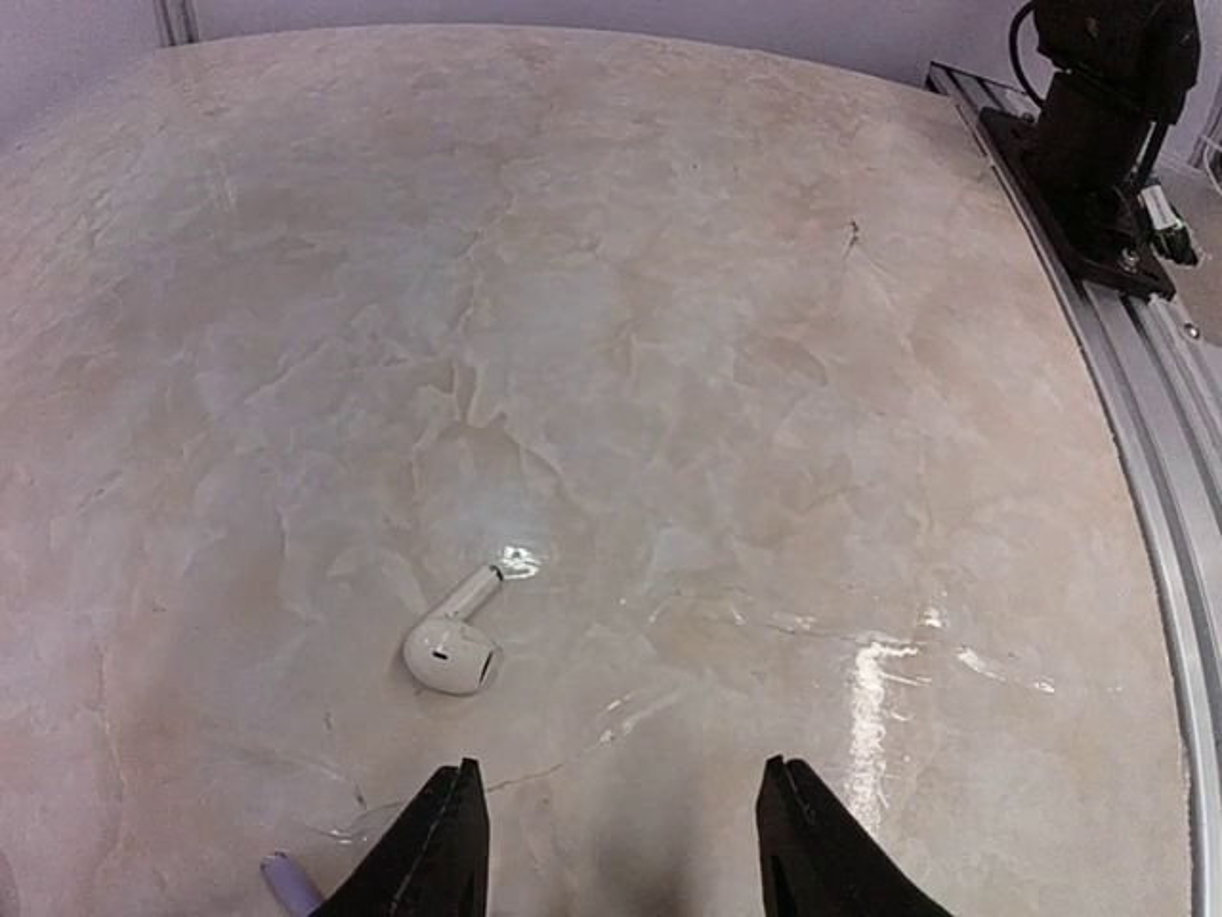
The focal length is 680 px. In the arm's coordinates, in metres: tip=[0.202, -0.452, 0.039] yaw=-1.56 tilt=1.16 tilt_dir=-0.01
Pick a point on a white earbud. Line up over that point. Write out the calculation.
White earbud: at (461, 633)
Where the gripper would land: (614, 825)
Gap right in the image ≈ -0.031 m
Gap up in the image ≈ 0.036 m
Image right, in the arm's axes = (cos(yaw), sin(yaw)) = (cos(-1.56), sin(-1.56)) = (0.011, -1.000)
Image up, in the arm's axes = (-sin(yaw), cos(yaw)) = (1.000, 0.011)
Move = gap right × image right + gap up × image up = -0.031 × (0.011, -1.000) + 0.036 × (1.000, 0.011) = (0.036, 0.031) m
New position = tip + move = (0.202, -0.452) + (0.036, 0.031) = (0.238, -0.421) m
Distance to move = √(0.036² + 0.031²) = 0.048 m
Lined up before moving (within 0.02 m)? 0.048 ≥ 0.02, so no
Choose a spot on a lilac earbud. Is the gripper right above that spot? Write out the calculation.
Lilac earbud: at (285, 881)
Where the gripper would land: (614, 825)
Gap right in the image ≈ -0.064 m
Gap up in the image ≈ -0.017 m
Image right, in the arm's axes = (cos(yaw), sin(yaw)) = (cos(-1.56), sin(-1.56)) = (0.011, -1.000)
Image up, in the arm's axes = (-sin(yaw), cos(yaw)) = (1.000, 0.011)
Move = gap right × image right + gap up × image up = -0.064 × (0.011, -1.000) + (-0.017) × (1.000, 0.011) = (-0.018, 0.064) m
New position = tip + move = (0.202, -0.452) + (-0.018, 0.064) = (0.184, -0.388) m
Distance to move = √((-0.018)² + 0.064²) = 0.066 m
Lined up (within 0.02 m)? 0.066 ≥ 0.02, so no
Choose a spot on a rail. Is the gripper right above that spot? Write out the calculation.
Rail: at (1156, 497)
Where the gripper would land: (614, 825)
Gap right in the image ≈ 0.183 m
Gap up in the image ≈ 0.079 m
Image right, in the arm's axes = (cos(yaw), sin(yaw)) = (cos(-1.56), sin(-1.56)) = (0.011, -1.000)
Image up, in the arm's axes = (-sin(yaw), cos(yaw)) = (1.000, 0.011)
Move = gap right × image right + gap up × image up = 0.183 × (0.011, -1.000) + 0.079 × (1.000, 0.011) = (0.081, -0.182) m
New position = tip + move = (0.202, -0.452) + (0.081, -0.182) = (0.283, -0.634) m
Distance to move = √(0.081² + (-0.182)²) = 0.199 m
Lined up (within 0.02 m)? 0.199 ≥ 0.02, so no
